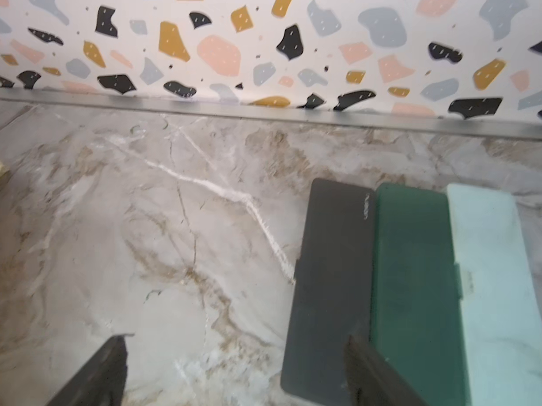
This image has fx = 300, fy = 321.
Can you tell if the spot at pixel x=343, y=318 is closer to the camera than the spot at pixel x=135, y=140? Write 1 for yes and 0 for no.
1
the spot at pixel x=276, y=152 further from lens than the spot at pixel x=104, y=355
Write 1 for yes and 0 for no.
1
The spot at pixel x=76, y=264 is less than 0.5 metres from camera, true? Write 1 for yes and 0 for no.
1
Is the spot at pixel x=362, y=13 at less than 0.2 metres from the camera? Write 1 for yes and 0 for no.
0
